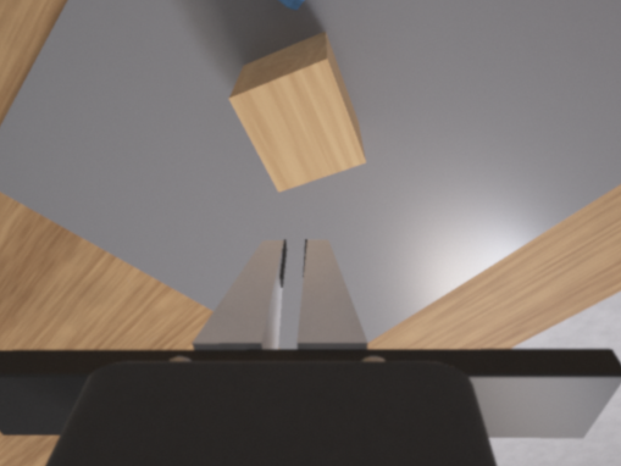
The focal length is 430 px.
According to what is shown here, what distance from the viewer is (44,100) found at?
20.7 centimetres

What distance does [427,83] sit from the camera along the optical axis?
0.199 meters

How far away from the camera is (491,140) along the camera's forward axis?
0.711 ft

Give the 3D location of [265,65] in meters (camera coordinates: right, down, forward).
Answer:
(-0.019, -0.071, 0.180)

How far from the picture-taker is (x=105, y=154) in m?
0.225

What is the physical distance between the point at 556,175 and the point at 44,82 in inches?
10.32

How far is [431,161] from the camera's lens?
0.225 meters

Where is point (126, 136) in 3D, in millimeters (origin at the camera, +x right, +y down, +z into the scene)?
(-94, -50, 218)

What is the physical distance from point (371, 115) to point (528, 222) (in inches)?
4.59

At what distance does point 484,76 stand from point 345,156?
0.263 ft

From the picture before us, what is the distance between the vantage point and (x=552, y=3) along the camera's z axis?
176 millimetres

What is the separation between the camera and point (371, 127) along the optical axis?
213 millimetres

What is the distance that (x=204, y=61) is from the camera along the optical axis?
19.4 centimetres

